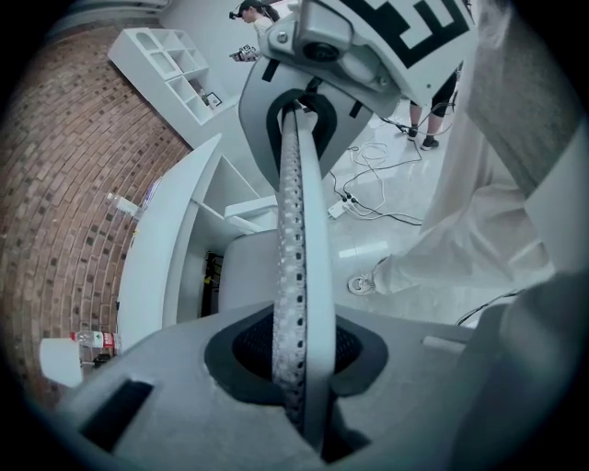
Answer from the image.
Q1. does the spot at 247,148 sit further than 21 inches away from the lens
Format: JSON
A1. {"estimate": true}

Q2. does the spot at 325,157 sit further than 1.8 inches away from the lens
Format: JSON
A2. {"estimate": true}

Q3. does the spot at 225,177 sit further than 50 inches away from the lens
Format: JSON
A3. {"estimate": false}

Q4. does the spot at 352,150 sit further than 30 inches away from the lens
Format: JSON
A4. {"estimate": true}

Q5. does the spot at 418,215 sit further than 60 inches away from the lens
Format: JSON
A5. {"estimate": false}

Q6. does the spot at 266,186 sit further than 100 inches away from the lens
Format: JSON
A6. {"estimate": false}

